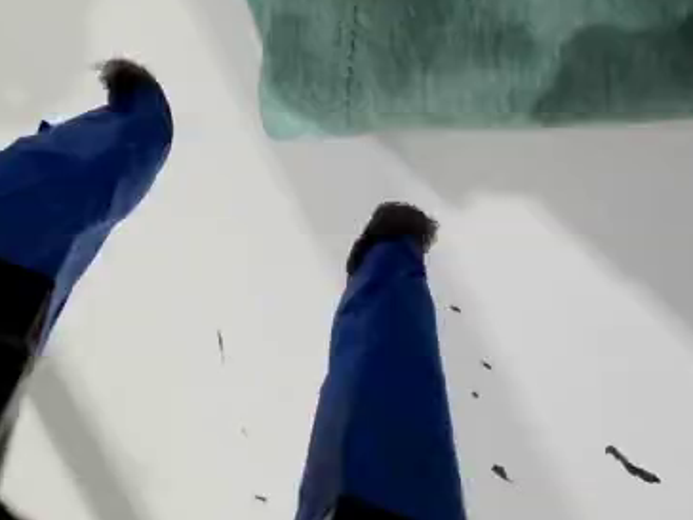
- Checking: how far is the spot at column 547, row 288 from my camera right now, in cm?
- The spot at column 547, row 288 sits about 15.9 centimeters away.
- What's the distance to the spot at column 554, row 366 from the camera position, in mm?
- Looks like 165 millimeters.
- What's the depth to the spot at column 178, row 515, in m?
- The spot at column 178, row 515 sits about 0.257 meters away.
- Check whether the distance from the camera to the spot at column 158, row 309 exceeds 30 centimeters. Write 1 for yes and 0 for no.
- 0
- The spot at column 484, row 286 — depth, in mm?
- Approximately 166 millimeters.
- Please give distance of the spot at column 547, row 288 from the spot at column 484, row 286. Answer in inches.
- ~0.5 inches
